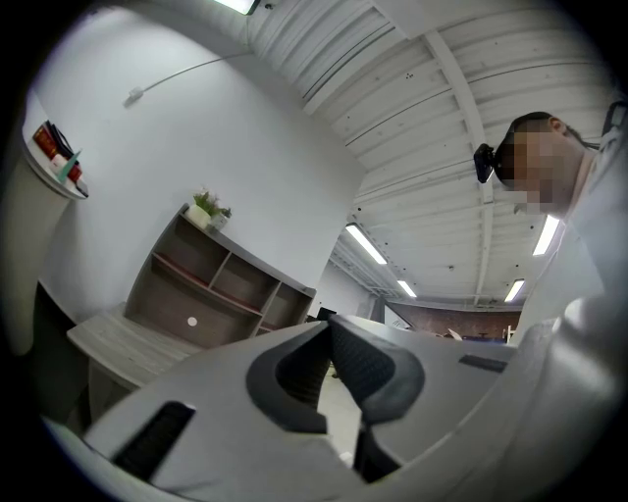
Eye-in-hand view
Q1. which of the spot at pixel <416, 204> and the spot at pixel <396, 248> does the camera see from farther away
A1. the spot at pixel <396, 248>

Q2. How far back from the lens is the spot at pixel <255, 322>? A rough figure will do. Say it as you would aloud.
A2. seventy-two centimetres

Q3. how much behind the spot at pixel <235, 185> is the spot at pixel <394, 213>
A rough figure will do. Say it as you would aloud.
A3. one hundred thirty-three centimetres

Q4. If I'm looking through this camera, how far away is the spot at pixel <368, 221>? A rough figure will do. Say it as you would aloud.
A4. two hundred fifty-five centimetres

